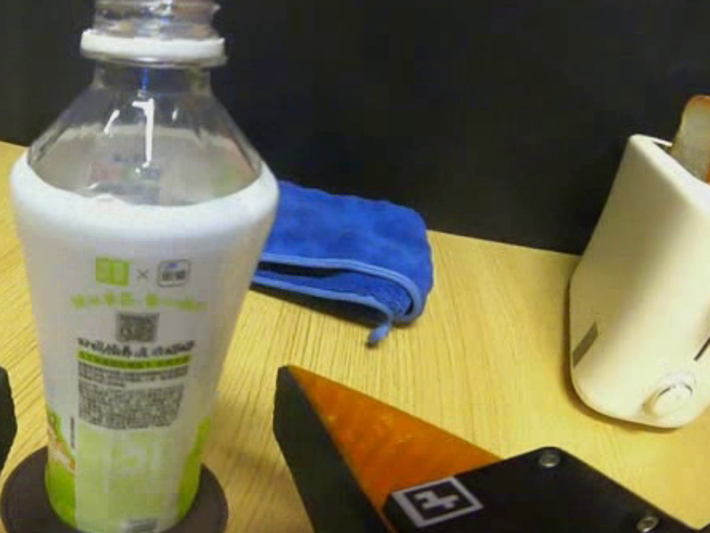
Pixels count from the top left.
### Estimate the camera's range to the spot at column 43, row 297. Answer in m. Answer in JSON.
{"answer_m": 0.082}

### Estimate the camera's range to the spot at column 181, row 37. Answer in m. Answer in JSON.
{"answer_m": 0.070}

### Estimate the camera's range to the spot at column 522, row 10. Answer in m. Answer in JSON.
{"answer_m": 0.312}

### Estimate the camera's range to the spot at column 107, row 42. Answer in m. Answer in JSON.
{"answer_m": 0.068}

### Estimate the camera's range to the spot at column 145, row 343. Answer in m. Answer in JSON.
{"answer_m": 0.088}

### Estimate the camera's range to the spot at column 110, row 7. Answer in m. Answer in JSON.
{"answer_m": 0.068}

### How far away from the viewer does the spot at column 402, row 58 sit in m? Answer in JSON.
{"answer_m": 0.330}

